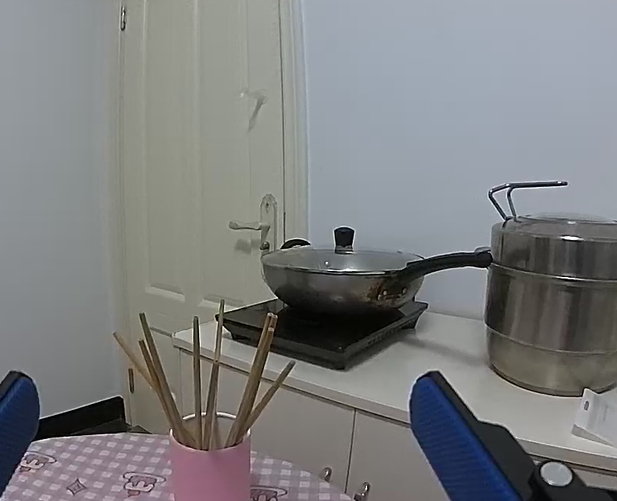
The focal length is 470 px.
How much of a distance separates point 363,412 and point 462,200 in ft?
1.85

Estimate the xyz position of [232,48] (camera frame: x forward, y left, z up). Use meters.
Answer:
(1.343, 0.219, 0.625)

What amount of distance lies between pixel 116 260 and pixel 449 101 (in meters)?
1.45

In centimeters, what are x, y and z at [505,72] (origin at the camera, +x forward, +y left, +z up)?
(89.3, -43.6, 37.1)

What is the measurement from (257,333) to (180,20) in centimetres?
123.3

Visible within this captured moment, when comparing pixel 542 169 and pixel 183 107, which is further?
pixel 183 107

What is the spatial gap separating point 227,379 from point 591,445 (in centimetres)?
57.3

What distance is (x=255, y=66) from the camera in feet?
4.25

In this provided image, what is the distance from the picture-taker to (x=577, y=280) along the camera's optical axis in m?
0.56

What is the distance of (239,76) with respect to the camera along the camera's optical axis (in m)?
1.33

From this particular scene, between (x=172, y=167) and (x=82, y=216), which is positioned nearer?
(x=172, y=167)

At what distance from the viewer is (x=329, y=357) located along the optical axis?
27.47 inches

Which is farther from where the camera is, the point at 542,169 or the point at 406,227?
the point at 406,227

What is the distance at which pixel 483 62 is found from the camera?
0.92m

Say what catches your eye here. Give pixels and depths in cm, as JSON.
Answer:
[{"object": "steel stockpot", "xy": [566, 310], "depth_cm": 56.8}, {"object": "lidded steel wok", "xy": [343, 272], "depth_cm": 75.8}]

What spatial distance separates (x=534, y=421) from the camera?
0.52 m

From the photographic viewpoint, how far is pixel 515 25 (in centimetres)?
85.7

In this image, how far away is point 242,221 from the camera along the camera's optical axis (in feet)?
4.56
